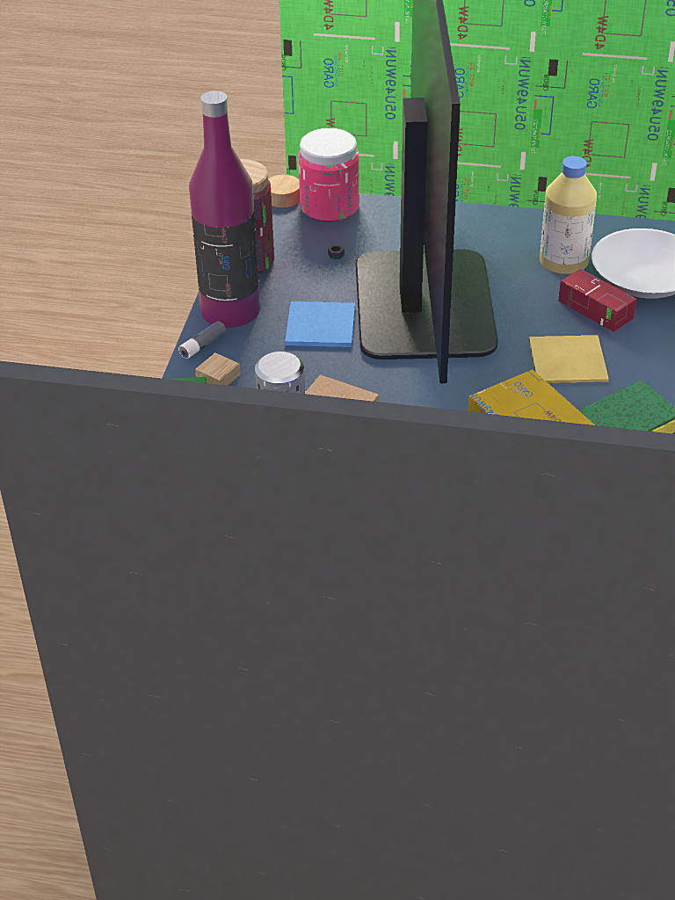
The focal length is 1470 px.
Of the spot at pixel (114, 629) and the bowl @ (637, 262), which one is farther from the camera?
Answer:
the bowl @ (637, 262)
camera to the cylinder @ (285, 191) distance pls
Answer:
6.7ft
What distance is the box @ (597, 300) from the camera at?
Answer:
6.0ft
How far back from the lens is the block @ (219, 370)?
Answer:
5.7ft
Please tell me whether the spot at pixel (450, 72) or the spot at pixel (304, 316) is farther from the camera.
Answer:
the spot at pixel (304, 316)
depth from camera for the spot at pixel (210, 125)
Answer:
5.5ft
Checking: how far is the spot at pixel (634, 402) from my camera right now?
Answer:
5.5ft
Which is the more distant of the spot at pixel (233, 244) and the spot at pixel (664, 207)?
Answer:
the spot at pixel (664, 207)
